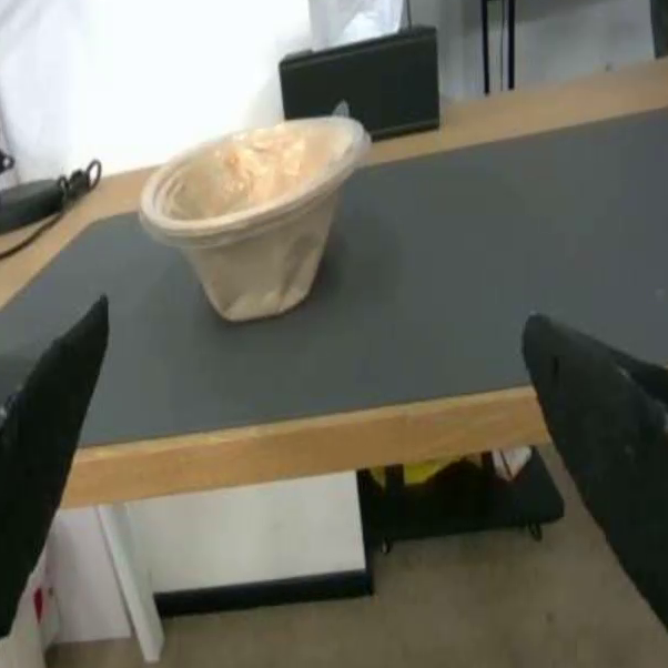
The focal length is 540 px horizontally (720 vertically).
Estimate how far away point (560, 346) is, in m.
0.107
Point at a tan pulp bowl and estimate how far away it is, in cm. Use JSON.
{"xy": [271, 218], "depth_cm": 28.8}
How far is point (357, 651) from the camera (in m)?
1.104
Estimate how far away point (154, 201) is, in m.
0.353
